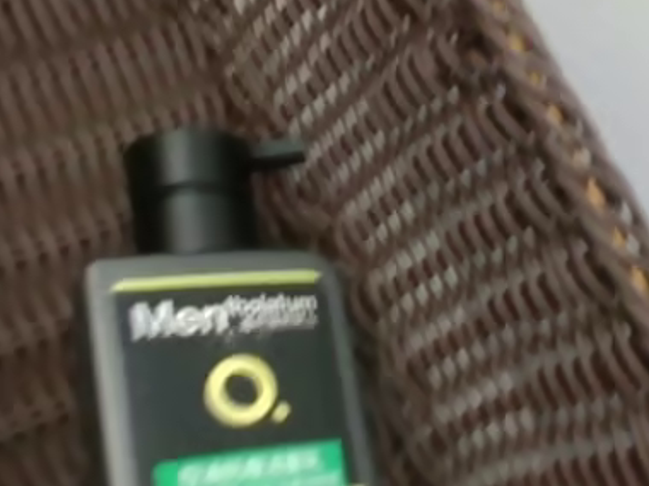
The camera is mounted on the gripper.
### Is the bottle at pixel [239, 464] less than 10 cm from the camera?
no

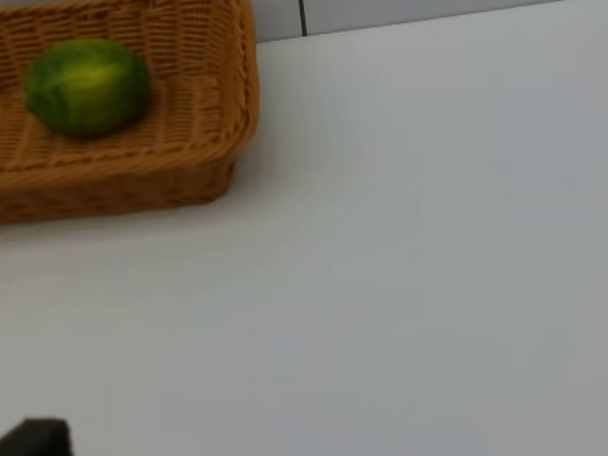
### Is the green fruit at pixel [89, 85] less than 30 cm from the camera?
no

